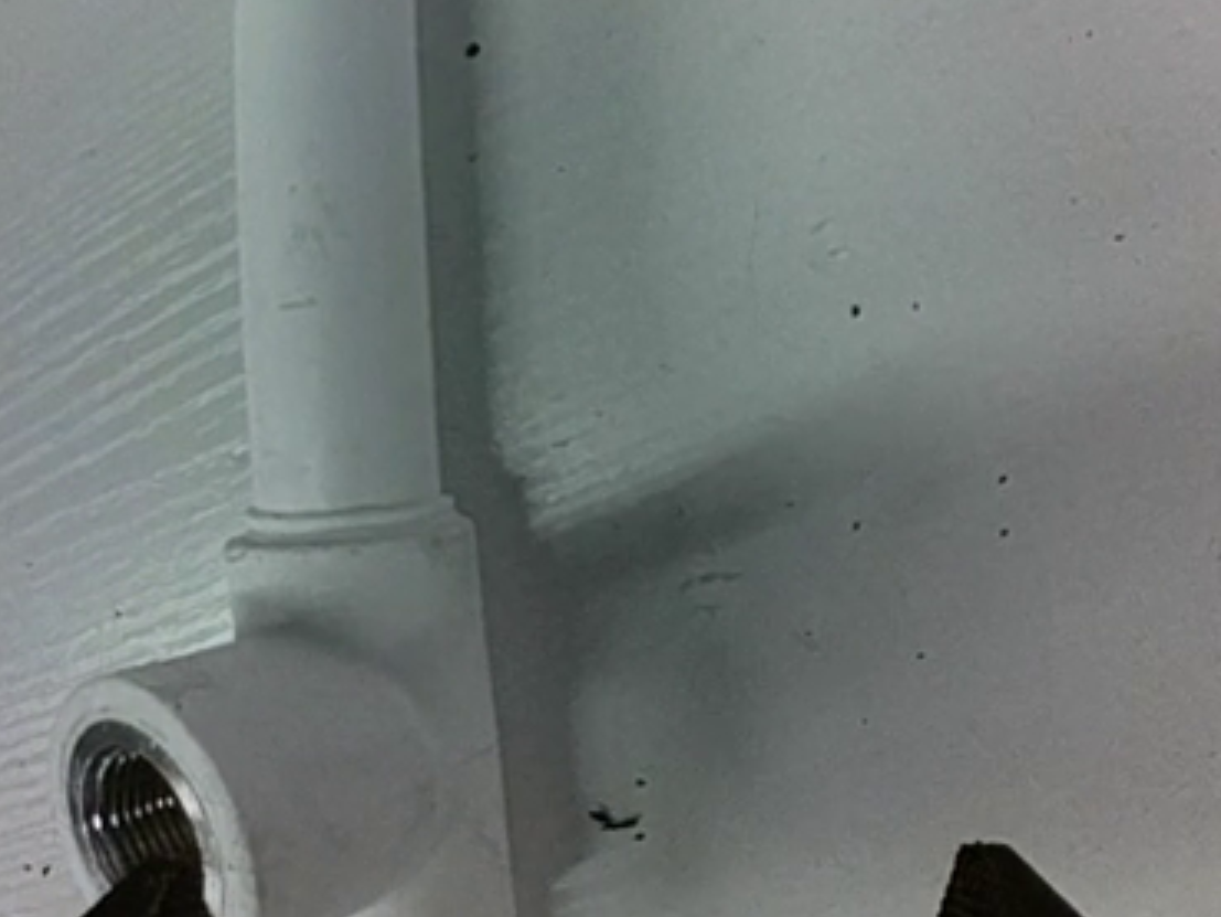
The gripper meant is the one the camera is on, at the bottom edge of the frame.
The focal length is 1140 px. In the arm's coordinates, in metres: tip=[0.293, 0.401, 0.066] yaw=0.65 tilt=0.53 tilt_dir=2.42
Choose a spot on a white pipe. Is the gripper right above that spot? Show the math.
White pipe: pixel (325, 11)
Where the gripper would land: (648, 715)
Gap right in the picture ≈ -0.039 m
Gap up in the picture ≈ 0.096 m
Picture right, in the arm's axes = (cos(yaw), sin(yaw)) = (cos(0.65), sin(0.65)) = (0.796, 0.605)
Picture up, in the arm's axes = (-sin(yaw), cos(yaw)) = (-0.605, 0.796)
Move = gap right * picture right + gap up * picture up = -0.039 * (0.796, 0.605) + 0.096 * (-0.605, 0.796) = (-0.089, 0.053) m
Target = tip + move = (0.293, 0.401) + (-0.089, 0.053) = (0.204, 0.454) m
Length of the move = sqrt((-0.089)^2 + 0.053^2) = 0.104 m
Lined up (within 0.02 m)? 0.104 >= 0.02, so no
